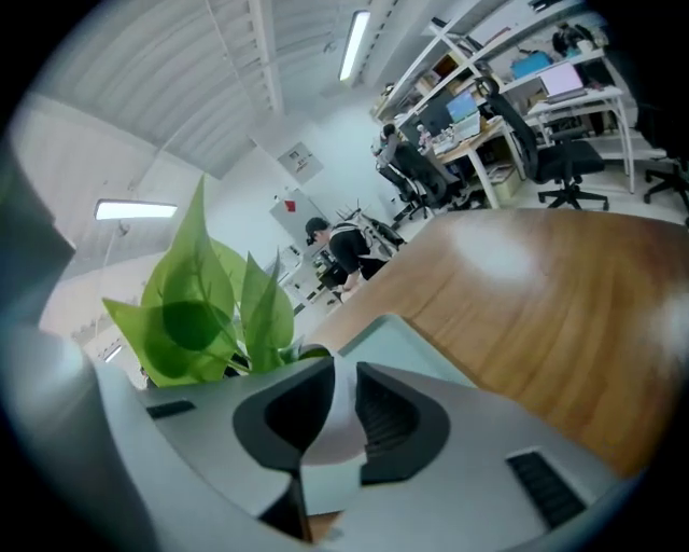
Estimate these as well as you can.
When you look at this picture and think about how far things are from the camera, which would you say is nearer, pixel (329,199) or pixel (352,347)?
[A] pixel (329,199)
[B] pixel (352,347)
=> [B] pixel (352,347)
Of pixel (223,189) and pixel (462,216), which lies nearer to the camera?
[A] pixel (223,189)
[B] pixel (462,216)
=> [B] pixel (462,216)
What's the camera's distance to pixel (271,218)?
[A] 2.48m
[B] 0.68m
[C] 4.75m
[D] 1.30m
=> [A] 2.48m
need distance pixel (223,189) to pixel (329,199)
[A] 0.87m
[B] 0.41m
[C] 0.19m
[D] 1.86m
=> [D] 1.86m
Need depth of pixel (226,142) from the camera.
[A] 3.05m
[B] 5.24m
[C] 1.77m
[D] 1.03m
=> [C] 1.77m
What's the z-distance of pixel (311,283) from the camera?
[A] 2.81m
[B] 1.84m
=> [A] 2.81m
